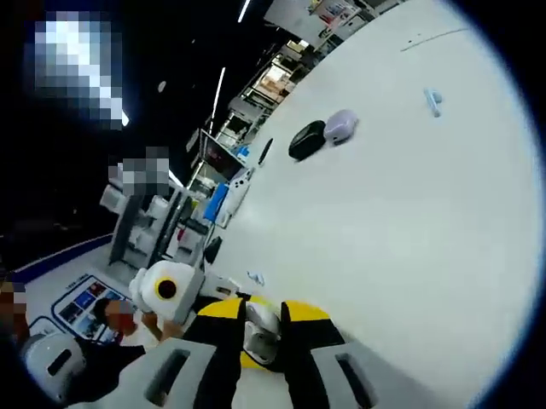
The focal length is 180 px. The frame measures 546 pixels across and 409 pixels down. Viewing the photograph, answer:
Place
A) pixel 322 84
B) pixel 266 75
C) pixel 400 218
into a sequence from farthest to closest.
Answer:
pixel 266 75 > pixel 322 84 > pixel 400 218

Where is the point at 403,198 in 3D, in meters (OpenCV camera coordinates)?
(0.099, -0.012, 0.102)

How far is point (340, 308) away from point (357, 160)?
144 millimetres

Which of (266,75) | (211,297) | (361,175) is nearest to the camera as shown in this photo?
(361,175)

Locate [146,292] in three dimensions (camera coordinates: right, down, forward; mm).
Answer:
(-132, 84, 153)

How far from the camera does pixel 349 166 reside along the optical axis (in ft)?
0.576

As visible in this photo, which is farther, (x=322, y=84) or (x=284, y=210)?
(x=322, y=84)

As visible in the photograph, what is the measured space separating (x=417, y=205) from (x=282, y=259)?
0.530 ft

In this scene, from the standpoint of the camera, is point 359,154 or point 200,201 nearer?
point 359,154

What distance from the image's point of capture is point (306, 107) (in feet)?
1.429

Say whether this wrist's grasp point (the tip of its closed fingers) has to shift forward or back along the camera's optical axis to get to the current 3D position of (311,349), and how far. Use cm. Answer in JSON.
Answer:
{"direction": "back", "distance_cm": 7.1}

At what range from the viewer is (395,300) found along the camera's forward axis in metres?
0.077

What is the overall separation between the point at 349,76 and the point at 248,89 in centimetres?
557.8

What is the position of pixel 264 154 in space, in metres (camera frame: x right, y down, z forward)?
(-0.006, -0.202, 0.568)

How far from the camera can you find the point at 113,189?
1.736 m

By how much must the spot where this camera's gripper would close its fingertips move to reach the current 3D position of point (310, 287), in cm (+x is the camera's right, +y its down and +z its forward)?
(2.8, 0.9, 2.3)

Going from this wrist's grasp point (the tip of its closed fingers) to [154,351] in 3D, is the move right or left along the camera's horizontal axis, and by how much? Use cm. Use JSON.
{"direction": "left", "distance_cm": 5.4}

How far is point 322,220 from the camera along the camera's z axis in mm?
182

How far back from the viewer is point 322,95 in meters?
0.363

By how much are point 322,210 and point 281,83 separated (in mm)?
5744

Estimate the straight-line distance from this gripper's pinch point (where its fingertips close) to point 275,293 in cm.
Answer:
7.3

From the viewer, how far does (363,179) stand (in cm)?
14.9

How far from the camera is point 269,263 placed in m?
0.239

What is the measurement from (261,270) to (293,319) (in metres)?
0.172

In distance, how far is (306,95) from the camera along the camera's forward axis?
511 mm

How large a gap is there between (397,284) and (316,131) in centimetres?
23.7

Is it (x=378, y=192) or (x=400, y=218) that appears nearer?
(x=400, y=218)
